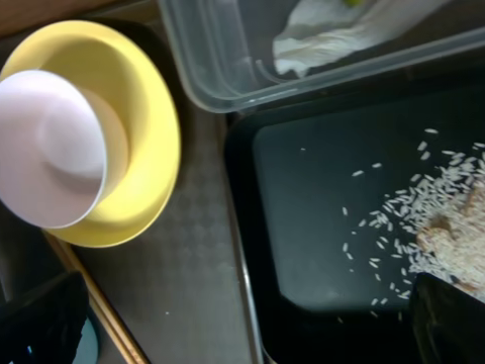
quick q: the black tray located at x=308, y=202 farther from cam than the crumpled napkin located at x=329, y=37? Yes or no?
Yes.

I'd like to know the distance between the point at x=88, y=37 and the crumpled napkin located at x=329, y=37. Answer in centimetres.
18.9 centimetres.

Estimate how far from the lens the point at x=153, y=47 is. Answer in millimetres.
260 millimetres.

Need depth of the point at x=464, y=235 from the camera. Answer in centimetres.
22.0 centimetres.

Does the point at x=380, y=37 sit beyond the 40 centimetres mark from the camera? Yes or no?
No.

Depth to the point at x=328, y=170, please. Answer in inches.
9.5 inches.

